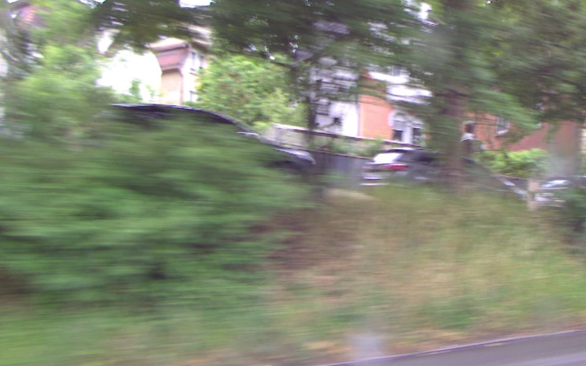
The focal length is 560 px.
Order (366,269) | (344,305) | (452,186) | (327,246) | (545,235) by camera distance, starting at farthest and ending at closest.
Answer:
(452,186) > (545,235) > (327,246) > (366,269) > (344,305)

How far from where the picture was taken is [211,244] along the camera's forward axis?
7.22 metres

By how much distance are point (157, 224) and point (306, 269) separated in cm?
269

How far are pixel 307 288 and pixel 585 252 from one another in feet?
20.6

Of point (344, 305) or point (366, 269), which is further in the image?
point (366, 269)

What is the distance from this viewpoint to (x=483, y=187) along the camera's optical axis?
41.4 feet

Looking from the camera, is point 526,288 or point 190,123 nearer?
point 190,123

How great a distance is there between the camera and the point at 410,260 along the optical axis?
28.7ft

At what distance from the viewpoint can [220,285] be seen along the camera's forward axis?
6.83 metres

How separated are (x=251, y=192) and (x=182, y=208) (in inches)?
42.9

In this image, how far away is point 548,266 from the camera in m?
9.01

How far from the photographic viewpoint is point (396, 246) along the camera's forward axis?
8638 millimetres

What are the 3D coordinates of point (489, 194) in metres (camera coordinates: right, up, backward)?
(4.12, -0.21, -11.34)

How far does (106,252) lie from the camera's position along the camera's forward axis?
636cm

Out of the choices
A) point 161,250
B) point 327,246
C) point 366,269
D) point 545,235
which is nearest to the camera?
point 161,250

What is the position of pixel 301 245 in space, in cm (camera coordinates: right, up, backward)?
(15, -95, -887)

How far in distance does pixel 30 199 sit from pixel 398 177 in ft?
21.1

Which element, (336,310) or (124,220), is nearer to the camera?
(124,220)

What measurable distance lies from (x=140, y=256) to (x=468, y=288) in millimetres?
4636

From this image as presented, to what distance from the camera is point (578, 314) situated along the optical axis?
8354 mm

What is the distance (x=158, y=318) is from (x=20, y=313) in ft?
4.37

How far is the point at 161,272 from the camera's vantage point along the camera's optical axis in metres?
6.81

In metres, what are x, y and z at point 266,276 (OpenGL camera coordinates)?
(-0.34, -1.22, -7.69)
